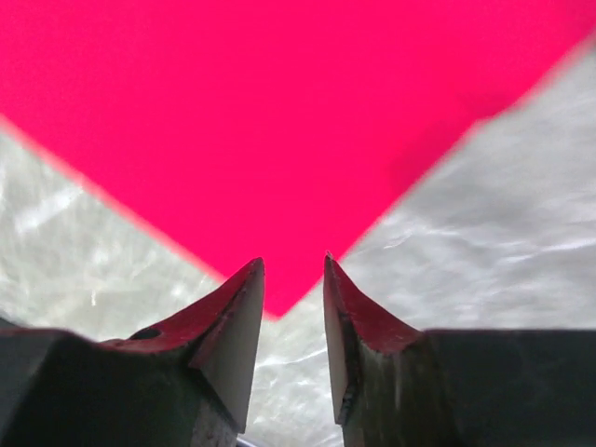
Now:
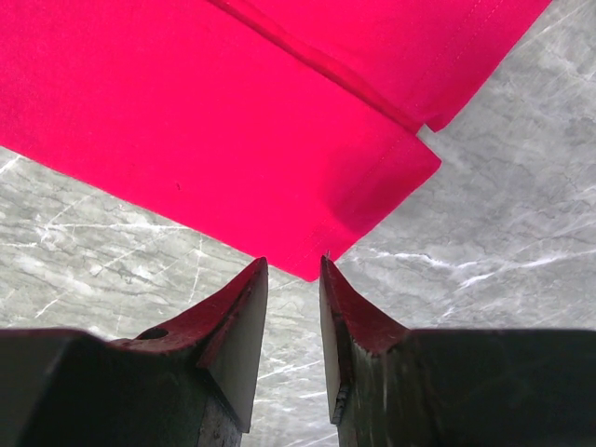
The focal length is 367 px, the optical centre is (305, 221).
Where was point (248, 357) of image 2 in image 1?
on the gripper
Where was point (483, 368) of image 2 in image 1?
on the gripper
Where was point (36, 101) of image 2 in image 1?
[202, 74]
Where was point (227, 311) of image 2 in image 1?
on the gripper
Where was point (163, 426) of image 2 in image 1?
on the gripper
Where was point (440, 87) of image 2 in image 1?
[503, 84]
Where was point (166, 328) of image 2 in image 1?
on the gripper
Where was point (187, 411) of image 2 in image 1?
on the gripper
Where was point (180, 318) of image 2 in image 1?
on the gripper
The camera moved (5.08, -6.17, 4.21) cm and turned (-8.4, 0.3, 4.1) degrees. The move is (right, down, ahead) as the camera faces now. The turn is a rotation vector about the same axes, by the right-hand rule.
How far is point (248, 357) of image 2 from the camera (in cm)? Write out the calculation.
Same point in image 1: it moves with the camera, so can't triangulate
Depth by eye ≈ 10.2 cm
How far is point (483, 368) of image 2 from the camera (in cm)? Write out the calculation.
Same point in image 1: it moves with the camera, so can't triangulate
Depth by eye ≈ 3.1 cm
